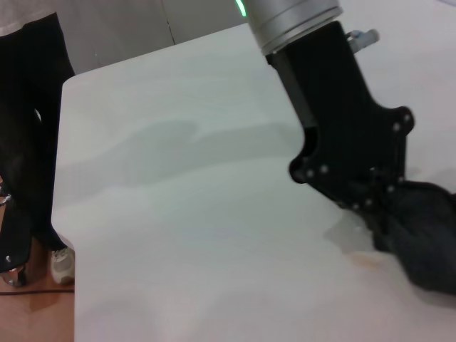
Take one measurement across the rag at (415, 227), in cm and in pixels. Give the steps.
Physical size: about 6.6 cm
Endpoints: (415, 182), (415, 283)
Apparent size = 283 - 182 = 101 px
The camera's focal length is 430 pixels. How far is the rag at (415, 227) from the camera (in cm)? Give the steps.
Depth = focal length * physical size / apparent size = 430 * 6.6 / 101 = 28.1 cm
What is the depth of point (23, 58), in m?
1.125
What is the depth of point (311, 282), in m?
0.309
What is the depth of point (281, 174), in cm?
41.1
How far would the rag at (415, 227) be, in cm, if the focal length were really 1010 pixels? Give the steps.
Depth = focal length * physical size / apparent size = 1010 * 6.6 / 101 = 66.0 cm
